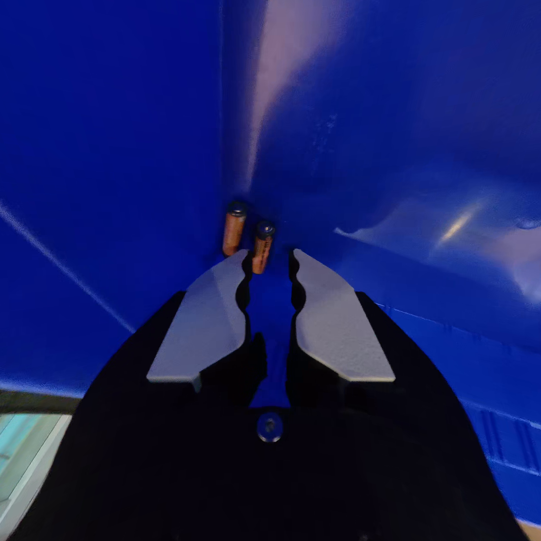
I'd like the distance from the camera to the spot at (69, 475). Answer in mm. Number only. 45
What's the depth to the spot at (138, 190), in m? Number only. 0.064
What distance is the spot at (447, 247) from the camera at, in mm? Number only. 114
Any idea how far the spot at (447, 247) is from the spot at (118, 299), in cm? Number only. 14.7
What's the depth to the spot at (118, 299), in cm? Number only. 7.6
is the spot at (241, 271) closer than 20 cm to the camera yes
